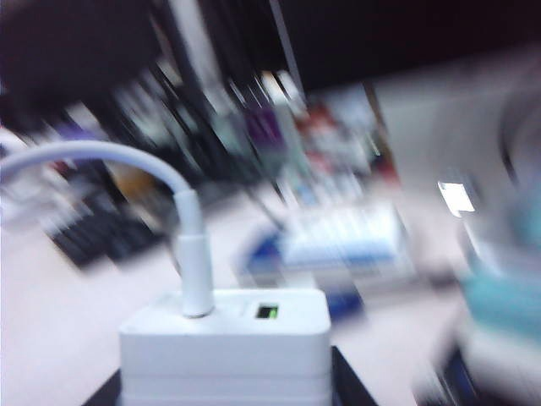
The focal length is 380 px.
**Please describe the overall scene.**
The image shows a cluttered, light-colored work surface with various items spread across it, most of them blurred. A white object with a cable attached is in the foreground and is comparatively clear. Dark shapes occupy the upper part of the view.

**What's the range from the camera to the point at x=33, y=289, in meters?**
0.720 m

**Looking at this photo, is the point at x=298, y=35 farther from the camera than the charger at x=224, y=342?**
yes

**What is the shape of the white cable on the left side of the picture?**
The cable curves in an arch before descending to its connector.

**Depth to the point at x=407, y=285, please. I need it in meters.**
0.372 m

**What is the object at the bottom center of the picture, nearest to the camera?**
A white charger with a cable plugged in.

